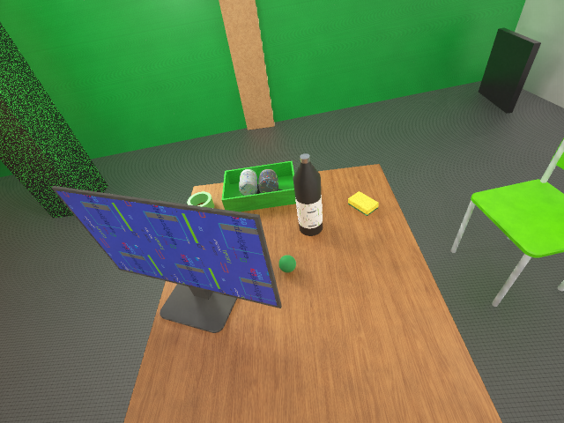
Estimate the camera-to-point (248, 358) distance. 80.2 centimeters
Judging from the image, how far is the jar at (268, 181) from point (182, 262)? 52.2 centimeters
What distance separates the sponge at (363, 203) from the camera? 113.8 centimeters
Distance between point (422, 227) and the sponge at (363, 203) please 115.6 centimeters
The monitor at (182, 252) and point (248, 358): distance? 33.3 centimeters
